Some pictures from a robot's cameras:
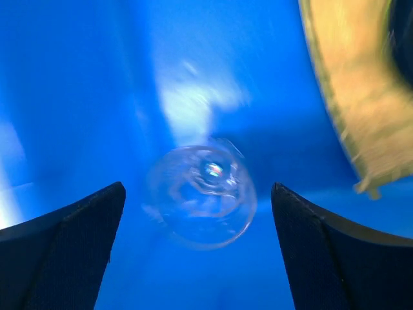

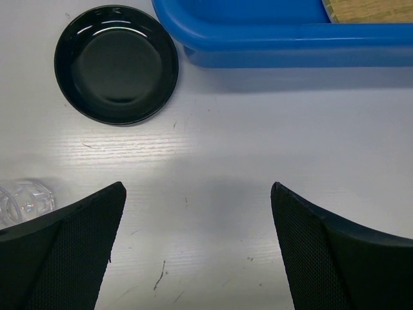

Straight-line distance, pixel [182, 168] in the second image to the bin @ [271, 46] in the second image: 18.8 centimeters.
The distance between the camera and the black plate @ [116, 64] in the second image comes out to 32.3 centimeters.
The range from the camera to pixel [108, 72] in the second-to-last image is 23.8 centimeters.
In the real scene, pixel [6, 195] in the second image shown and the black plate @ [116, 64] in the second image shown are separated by 21.2 centimeters, point to point.
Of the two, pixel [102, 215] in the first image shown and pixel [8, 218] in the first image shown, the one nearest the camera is pixel [102, 215] in the first image shown.
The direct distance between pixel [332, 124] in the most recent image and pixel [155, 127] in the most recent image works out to 25.2 centimeters.
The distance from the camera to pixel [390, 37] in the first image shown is 21.1 centimeters.
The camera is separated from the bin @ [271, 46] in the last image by 20.7 centimeters.
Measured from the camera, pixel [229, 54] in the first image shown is 24.2 centimeters away.
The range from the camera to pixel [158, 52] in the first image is 25.4 centimeters.
